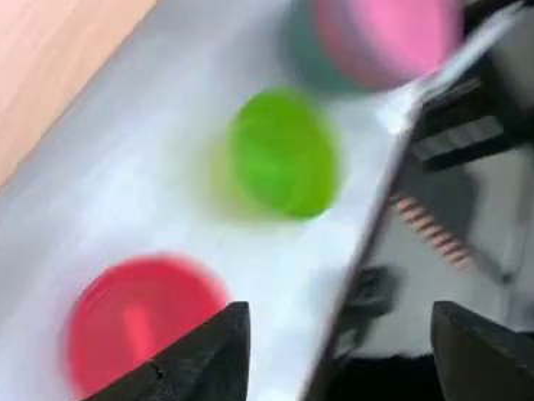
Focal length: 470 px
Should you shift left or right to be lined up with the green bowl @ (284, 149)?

left

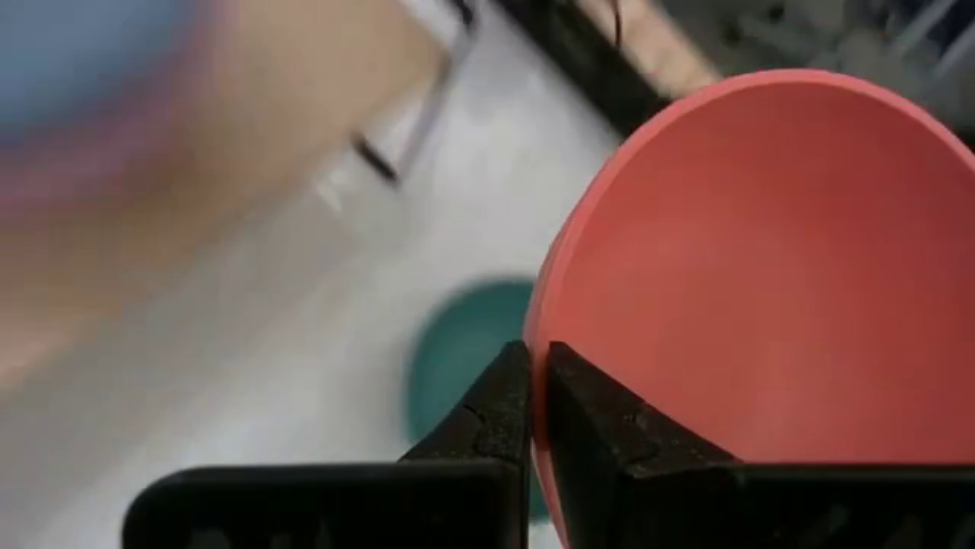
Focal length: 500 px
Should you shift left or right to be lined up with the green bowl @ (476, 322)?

left

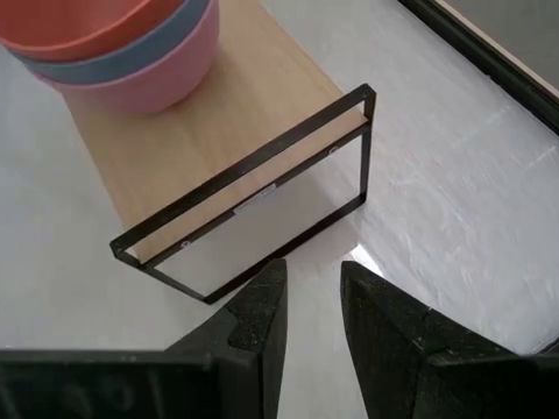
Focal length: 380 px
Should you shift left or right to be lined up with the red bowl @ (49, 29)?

left

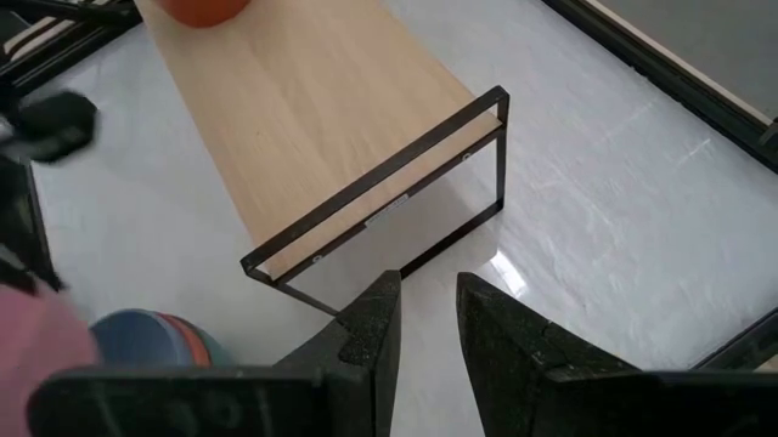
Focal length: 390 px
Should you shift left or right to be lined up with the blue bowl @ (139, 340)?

left

